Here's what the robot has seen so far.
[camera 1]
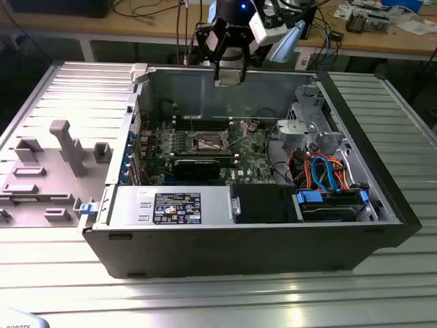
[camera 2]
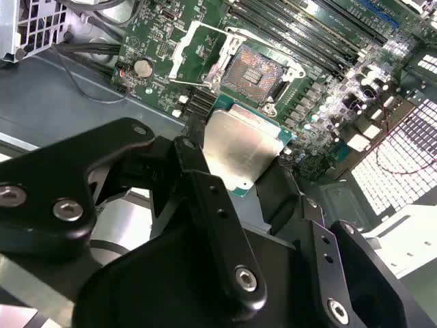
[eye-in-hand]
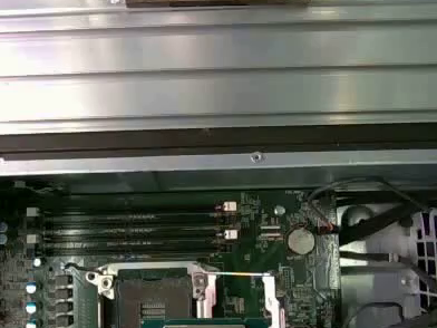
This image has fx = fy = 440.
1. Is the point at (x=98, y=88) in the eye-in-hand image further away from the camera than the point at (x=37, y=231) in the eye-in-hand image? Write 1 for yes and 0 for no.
1
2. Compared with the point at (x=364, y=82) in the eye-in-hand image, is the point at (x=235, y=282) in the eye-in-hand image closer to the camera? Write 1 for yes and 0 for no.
1
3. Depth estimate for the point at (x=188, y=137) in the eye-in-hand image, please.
19.6cm
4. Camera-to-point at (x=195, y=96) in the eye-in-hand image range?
38.4cm
